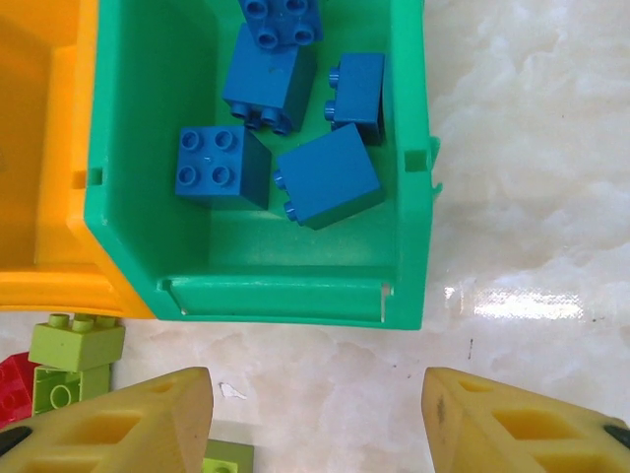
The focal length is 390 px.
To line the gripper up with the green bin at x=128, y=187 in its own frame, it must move 26 mm up.
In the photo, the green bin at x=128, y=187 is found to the left of the gripper.
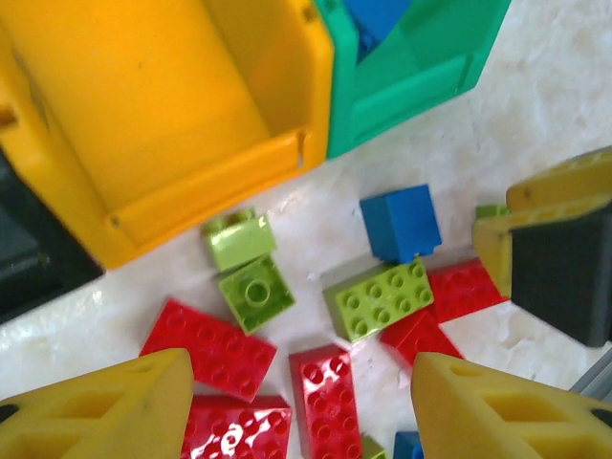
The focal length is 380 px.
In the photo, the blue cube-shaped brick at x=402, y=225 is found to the right of the gripper.
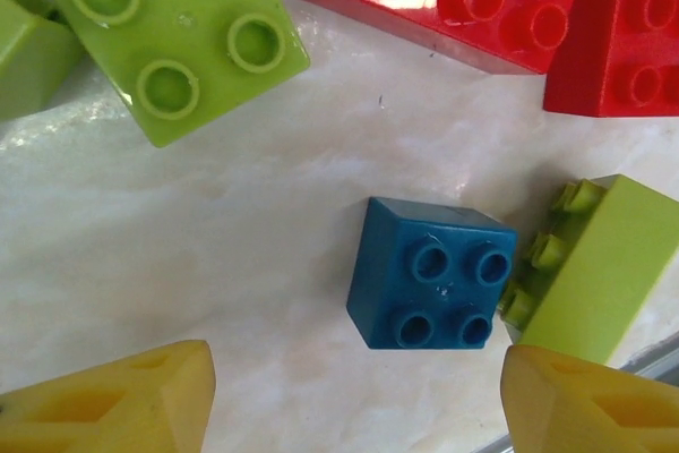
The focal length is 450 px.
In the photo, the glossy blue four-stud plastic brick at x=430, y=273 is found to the right of the gripper.
